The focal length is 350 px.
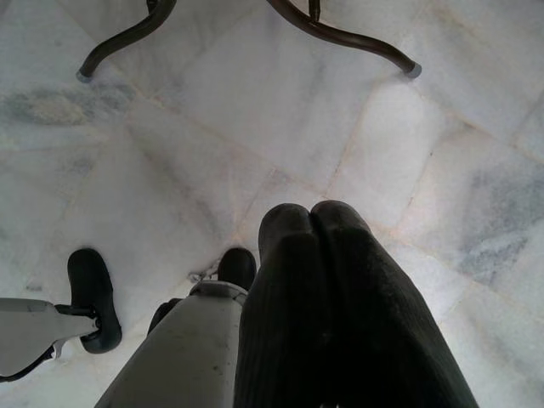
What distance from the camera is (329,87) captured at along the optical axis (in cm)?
61.4

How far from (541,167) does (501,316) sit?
0.276 meters

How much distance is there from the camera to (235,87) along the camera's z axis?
61.8cm

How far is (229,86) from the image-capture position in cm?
61.8

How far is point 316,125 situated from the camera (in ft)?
2.022

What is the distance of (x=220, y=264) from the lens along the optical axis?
61.5 centimetres

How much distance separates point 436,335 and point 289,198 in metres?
0.557

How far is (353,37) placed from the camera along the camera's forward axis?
538 mm

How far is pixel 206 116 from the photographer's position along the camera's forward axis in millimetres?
620

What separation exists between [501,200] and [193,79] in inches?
23.34

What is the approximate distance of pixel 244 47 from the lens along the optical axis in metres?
0.615

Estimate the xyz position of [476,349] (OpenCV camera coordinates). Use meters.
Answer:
(0.369, 0.267, 0.615)

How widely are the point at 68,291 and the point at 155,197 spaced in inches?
9.23

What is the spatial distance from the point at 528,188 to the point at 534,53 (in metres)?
0.235

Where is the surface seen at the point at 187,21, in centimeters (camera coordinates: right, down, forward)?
(-15.0, -32.1, 61.3)

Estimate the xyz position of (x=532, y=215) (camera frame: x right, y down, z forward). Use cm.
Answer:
(46.6, 2.6, 60.9)

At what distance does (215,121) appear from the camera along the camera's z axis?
620mm

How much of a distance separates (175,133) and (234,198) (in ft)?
0.522
